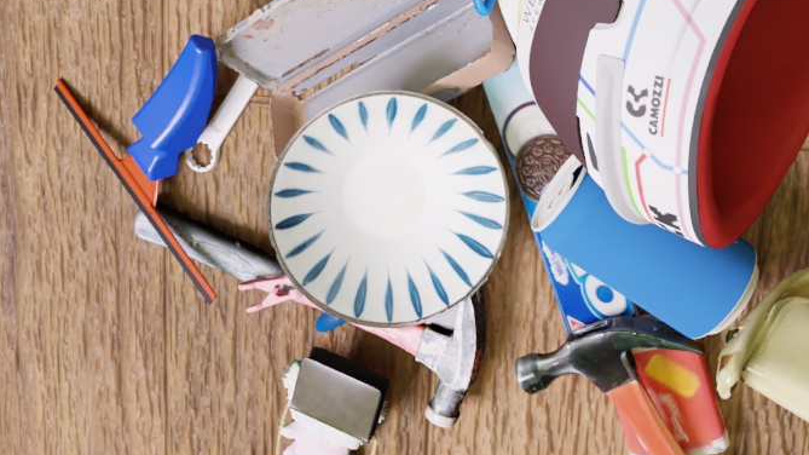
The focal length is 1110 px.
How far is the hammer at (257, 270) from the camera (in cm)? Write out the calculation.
Edge pixels: (134, 233), (485, 328)
Physical size parallel to the image plane ~ 30.3 cm
Size in the image = sqrt((485 - 134)**2 + (328 - 233)**2) = 364 px
Distance from the camera = focal length * physical size / size in the image = 1110 * 30.3 / 364 = 92.4 cm
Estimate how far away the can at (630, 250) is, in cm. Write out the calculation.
Edge pixels: (536, 203), (747, 303)
Physical size parallel to the image plane ~ 16.4 cm
Size in the image = sqrt((747 - 536)**2 + (303 - 203)**2) = 233 px
Distance from the camera = focal length * physical size / size in the image = 1110 * 16.4 / 233 = 78.1 cm
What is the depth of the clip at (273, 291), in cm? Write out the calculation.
Edge pixels: (245, 311), (310, 302)
Physical size parallel to the image plane ~ 5.3 cm
Size in the image = sqrt((310 - 245)**2 + (311 - 302)**2) = 66 px
Distance from the camera = focal length * physical size / size in the image = 1110 * 5.3 / 66 = 89.1 cm
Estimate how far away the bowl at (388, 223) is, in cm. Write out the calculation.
Edge pixels: (266, 208), (509, 208)
Physical size parallel to the image plane ~ 18.4 cm
Size in the image = 509 - 266 = 243 px
Distance from the camera = focal length * physical size / size in the image = 1110 * 18.4 / 243 = 84.0 cm
